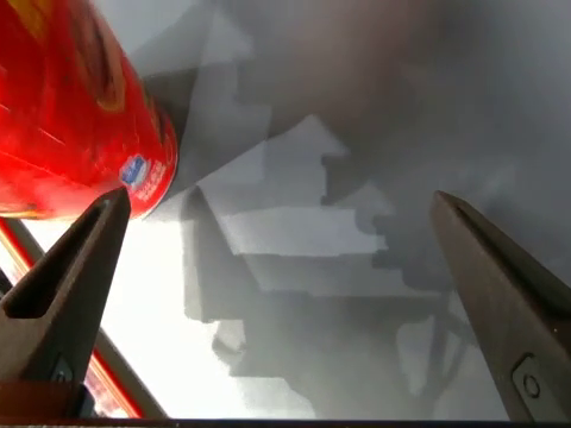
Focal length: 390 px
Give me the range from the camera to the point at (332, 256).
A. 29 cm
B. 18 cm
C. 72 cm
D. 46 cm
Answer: B. 18 cm
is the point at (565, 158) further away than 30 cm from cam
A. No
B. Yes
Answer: A. No
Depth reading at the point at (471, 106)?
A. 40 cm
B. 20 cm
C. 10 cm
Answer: B. 20 cm
